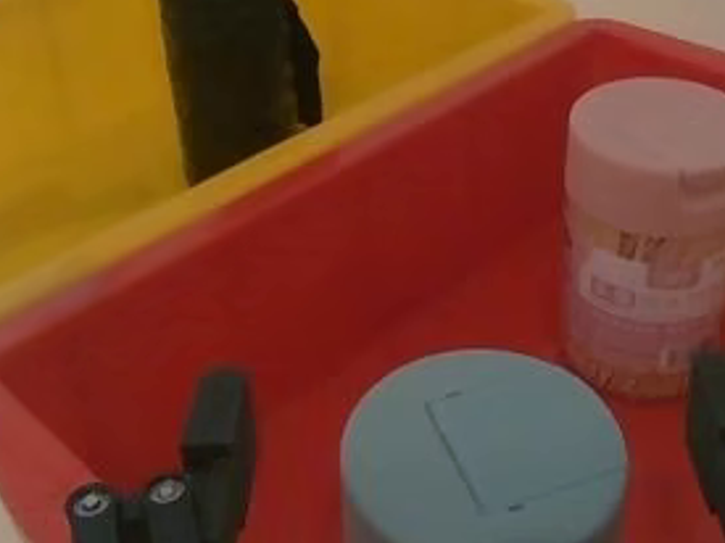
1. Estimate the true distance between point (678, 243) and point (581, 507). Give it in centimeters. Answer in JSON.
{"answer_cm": 10.7}
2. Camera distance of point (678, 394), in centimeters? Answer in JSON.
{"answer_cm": 29.3}
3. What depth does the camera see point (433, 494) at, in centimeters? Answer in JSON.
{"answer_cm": 17.3}
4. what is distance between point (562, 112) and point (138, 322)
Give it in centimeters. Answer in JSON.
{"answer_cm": 16.3}
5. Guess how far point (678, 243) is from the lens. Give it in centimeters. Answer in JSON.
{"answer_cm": 25.7}
